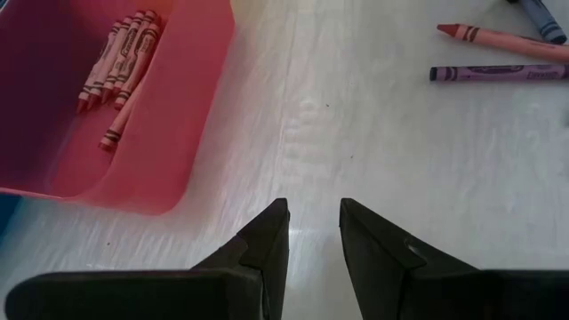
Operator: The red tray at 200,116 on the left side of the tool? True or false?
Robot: True
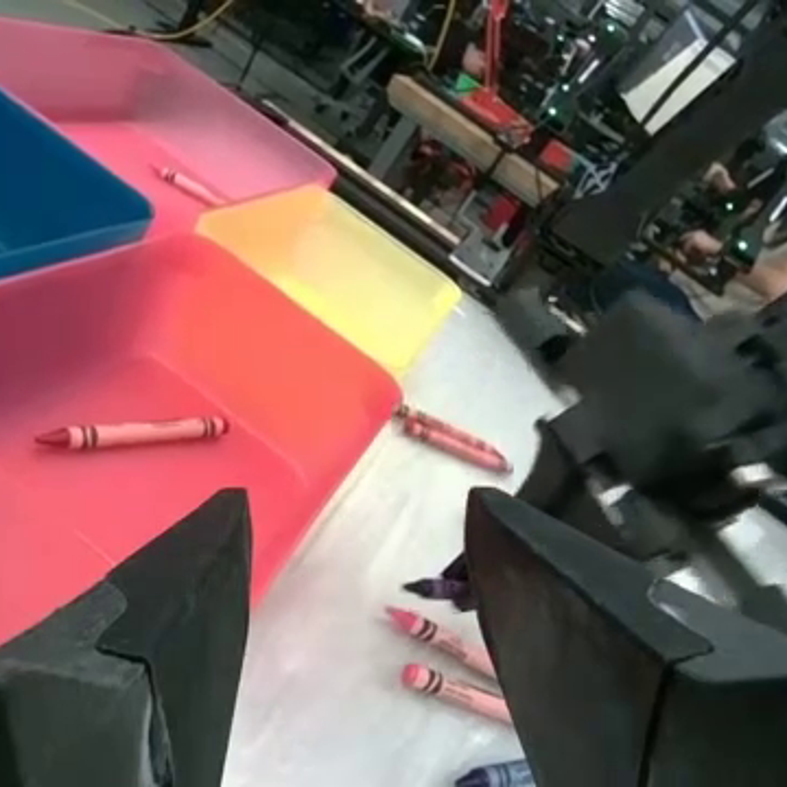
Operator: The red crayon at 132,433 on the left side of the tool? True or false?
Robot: True
